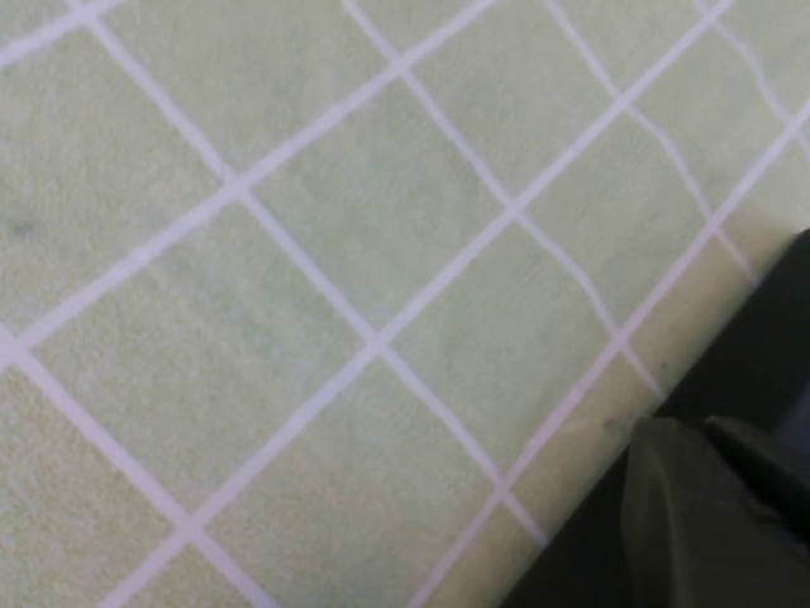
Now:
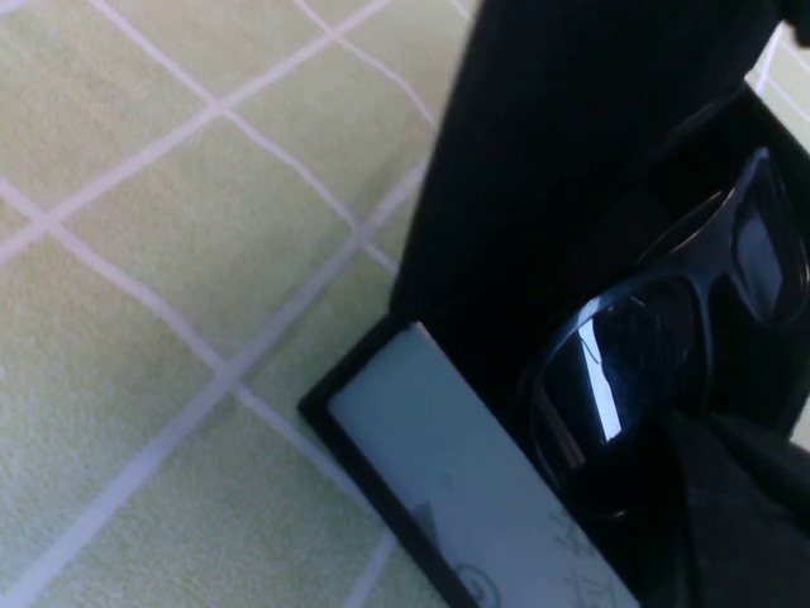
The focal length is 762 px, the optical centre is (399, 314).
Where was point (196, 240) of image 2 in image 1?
[334, 533]
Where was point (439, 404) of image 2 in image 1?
out of view
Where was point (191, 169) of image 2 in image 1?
[339, 439]
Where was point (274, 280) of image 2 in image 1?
[405, 571]
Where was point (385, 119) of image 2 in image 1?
[553, 327]
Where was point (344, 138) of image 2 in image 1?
[504, 363]
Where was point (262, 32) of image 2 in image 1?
[436, 223]
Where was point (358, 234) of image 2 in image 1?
[500, 488]
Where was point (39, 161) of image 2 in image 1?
[190, 455]
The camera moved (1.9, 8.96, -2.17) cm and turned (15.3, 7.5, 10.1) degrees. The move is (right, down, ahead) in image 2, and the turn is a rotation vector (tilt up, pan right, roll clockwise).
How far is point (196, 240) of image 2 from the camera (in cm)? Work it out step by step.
Match in image 1: (334, 533)
Lens distortion: small
Corrected for the turn = (334, 533) rotated by (-15.3, -7.5, -10.1) degrees = (282, 803)
Parallax in y = 803 - 240 = 563 px
Pixels from centre = 803 - 314 = 489 px
Depth = (focal length * move down - pixels from centre * move ahead) / parallax = (762 * 8.96 - 489 * (-2.17)) / 563 = (6827.52 - (-1061.13)) / 563 = 7888.65 / 563 = 14.0 cm
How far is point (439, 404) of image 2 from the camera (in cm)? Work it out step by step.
Match in image 1: out of view, so can't triangulate
Depth: about 11.8 cm
